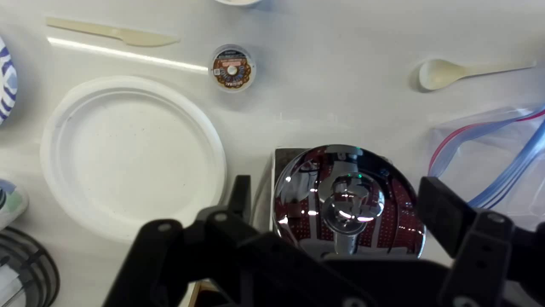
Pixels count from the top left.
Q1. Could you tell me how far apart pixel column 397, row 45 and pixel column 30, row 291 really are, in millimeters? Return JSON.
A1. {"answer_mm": 569}

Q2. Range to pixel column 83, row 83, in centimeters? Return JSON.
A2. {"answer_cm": 35.7}

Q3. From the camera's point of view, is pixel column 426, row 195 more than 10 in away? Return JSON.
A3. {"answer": false}

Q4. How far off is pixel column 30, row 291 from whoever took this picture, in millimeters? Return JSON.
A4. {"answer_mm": 419}

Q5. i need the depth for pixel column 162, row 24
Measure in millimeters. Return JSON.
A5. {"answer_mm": 358}

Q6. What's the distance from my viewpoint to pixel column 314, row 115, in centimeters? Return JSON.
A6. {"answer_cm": 39.4}

